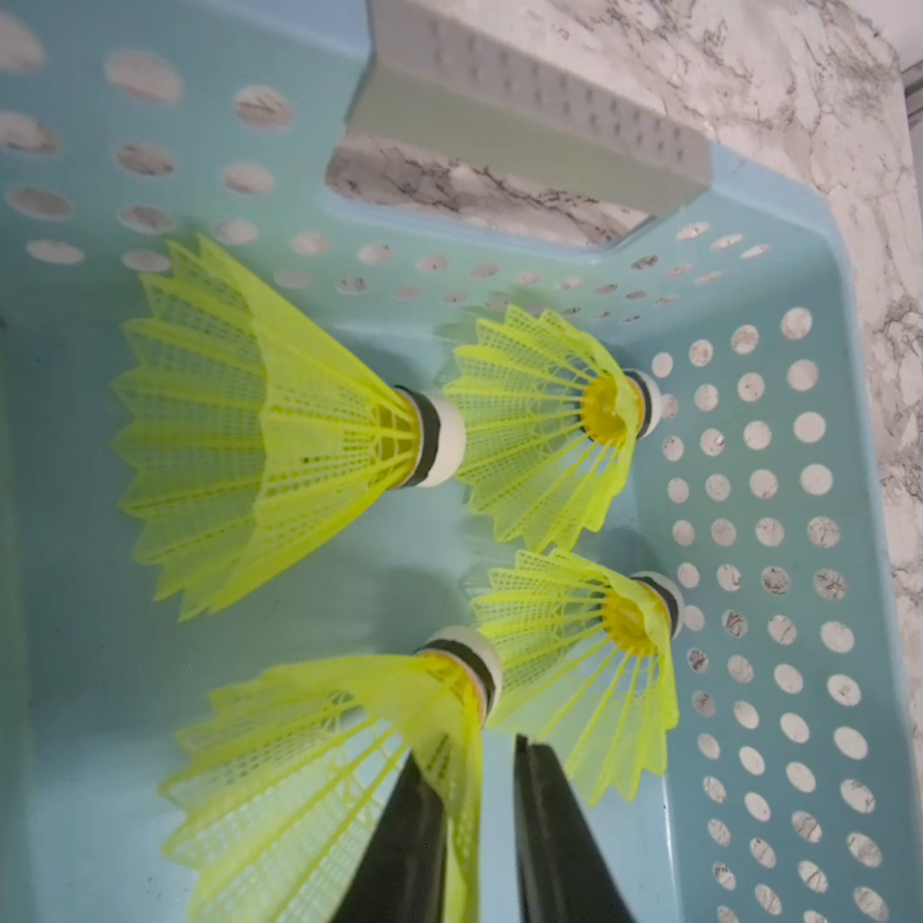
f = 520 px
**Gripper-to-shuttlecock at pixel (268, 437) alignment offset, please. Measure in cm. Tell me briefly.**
Approximately 3.3cm to the left and 5.5cm up.

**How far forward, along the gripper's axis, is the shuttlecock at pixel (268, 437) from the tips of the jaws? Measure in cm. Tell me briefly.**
1.3cm from the fingertips.

